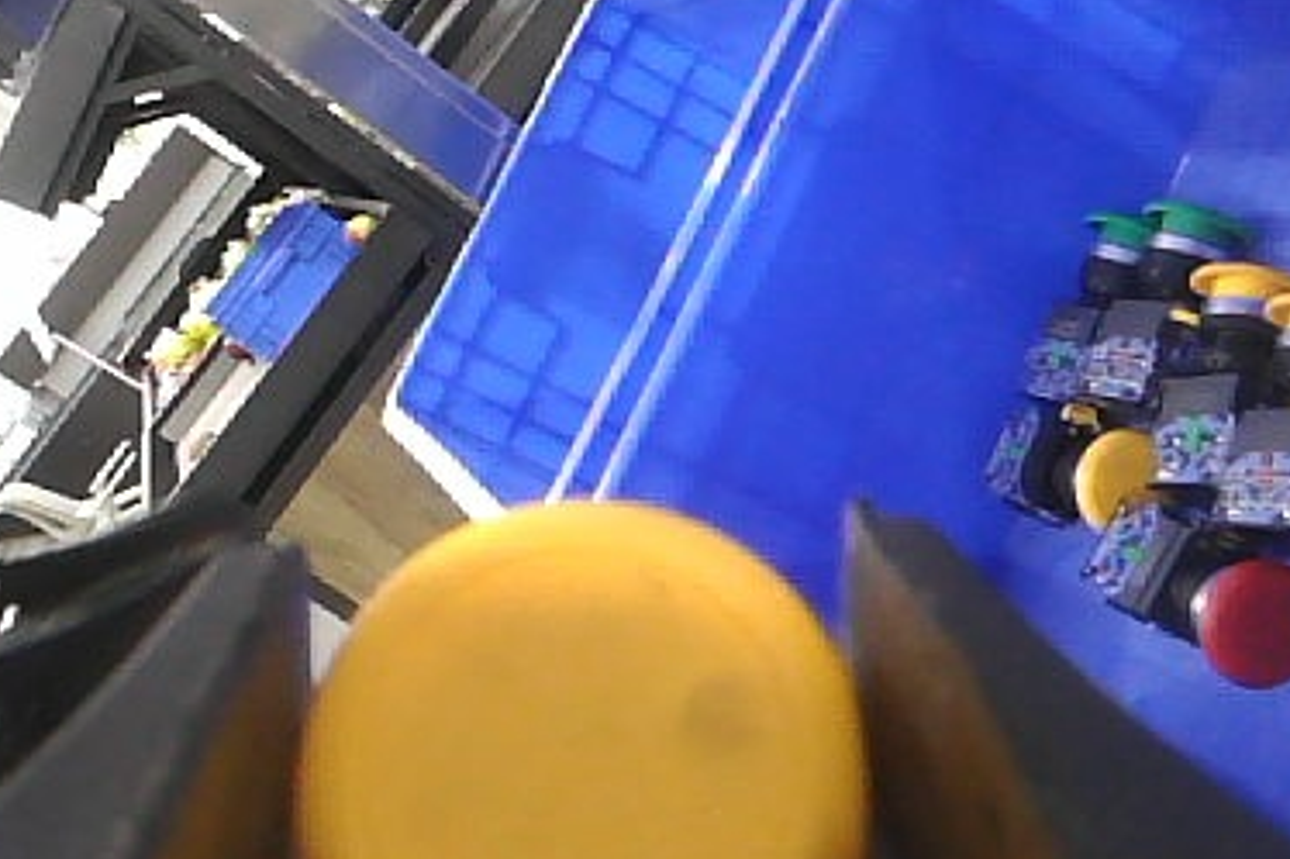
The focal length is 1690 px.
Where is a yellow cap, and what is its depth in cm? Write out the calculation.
Position in the image: (588, 815)
Edge pixels: (298, 781), (867, 781)
Apparent size = 867 - 298 = 569 px
Physical size ~ 3.6 cm
Depth = focal length * physical size / apparent size = 1690 * 3.6 / 569 = 10.7 cm
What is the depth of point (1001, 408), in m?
0.667
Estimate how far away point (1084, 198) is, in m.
0.675
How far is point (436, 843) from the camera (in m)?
0.103
